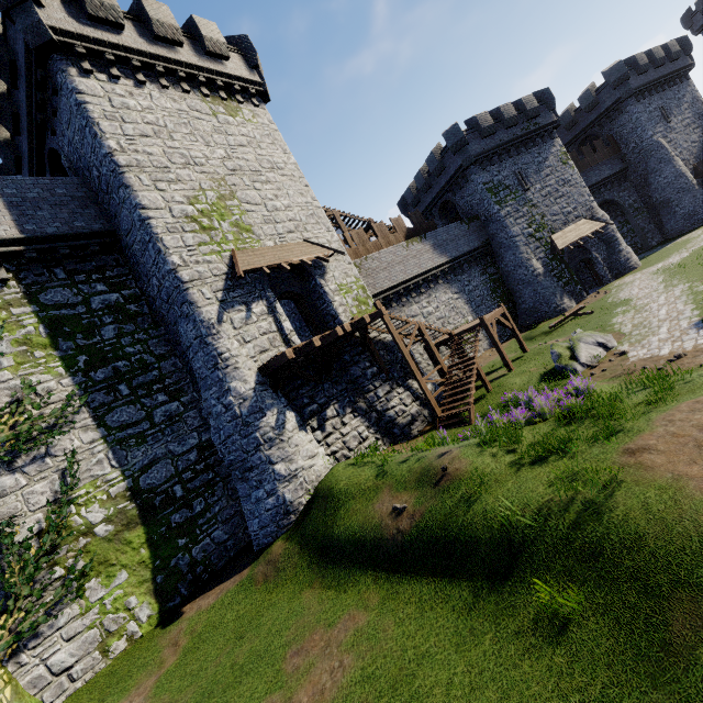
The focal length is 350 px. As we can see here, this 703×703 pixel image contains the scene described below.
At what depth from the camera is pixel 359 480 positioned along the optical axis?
11359 mm

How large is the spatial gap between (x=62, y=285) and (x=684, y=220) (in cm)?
4809

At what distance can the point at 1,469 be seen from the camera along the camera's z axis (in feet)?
34.3

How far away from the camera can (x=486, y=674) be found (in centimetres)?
514

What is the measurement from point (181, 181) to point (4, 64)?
806 cm

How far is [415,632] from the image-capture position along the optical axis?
653cm

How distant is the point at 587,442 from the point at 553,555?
9.53 feet

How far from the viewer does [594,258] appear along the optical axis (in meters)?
29.6

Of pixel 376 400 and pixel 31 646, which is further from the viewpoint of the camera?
pixel 376 400

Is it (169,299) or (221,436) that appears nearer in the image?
(221,436)

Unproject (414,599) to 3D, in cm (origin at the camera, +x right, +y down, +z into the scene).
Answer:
(131, 512, 727)

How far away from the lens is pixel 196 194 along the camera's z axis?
1471 cm

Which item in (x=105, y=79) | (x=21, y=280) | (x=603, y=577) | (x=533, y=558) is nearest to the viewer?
(x=603, y=577)

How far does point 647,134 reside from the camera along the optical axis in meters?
33.6

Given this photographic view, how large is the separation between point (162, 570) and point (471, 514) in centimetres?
1081

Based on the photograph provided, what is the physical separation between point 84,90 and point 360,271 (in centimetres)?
1505

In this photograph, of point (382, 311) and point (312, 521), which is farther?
point (382, 311)

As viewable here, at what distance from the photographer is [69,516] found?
36.1 feet

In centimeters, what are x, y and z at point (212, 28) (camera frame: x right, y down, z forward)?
(-702, -1635, 1777)

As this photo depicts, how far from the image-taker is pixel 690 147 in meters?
34.4

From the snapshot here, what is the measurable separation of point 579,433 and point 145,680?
1280cm

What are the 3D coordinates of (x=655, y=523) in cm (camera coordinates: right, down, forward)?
(435, 246, 503)

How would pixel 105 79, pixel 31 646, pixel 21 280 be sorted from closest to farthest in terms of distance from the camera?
1. pixel 31 646
2. pixel 21 280
3. pixel 105 79
